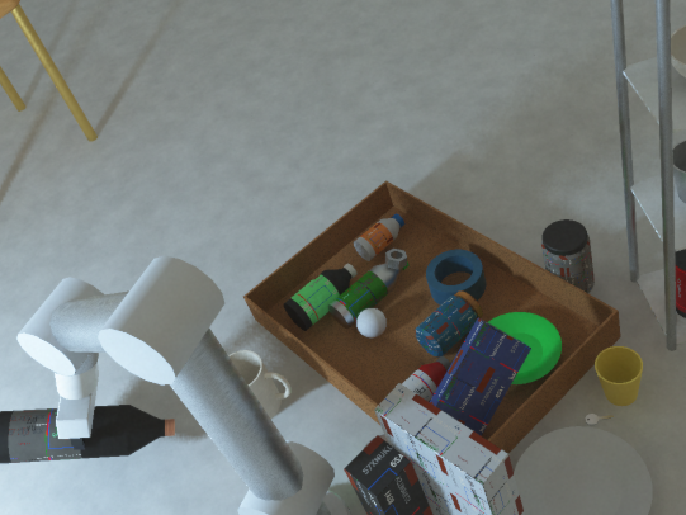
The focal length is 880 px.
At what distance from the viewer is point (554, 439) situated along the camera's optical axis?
142.9cm

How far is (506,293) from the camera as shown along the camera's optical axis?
5.498 ft

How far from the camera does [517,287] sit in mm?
1679

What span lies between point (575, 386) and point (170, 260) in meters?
0.777

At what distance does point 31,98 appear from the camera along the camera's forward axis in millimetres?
2707

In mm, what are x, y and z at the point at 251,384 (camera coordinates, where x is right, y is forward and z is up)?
(-160, 1556, -223)

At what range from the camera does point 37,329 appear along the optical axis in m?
1.349

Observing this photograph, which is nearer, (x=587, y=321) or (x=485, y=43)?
(x=587, y=321)

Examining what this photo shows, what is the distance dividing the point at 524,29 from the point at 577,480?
1291 millimetres

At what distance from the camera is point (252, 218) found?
6.666 feet

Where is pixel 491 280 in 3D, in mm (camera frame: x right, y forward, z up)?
(289, 1707, -46)

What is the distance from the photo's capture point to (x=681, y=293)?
1488 mm

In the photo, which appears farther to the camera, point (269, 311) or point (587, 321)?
point (269, 311)

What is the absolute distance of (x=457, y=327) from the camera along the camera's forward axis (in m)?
1.586

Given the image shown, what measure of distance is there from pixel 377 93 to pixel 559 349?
37.88 inches

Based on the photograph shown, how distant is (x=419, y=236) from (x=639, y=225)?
444mm
